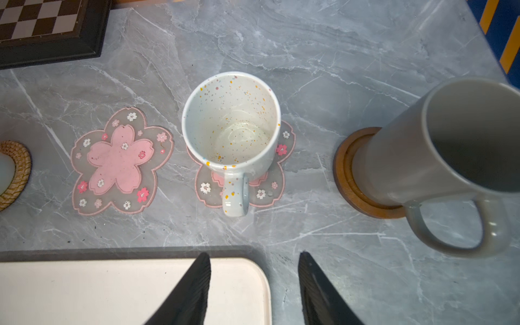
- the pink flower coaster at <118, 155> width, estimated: 147 mm
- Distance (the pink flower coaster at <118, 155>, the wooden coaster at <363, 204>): 338 mm
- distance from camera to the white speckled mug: 245 mm
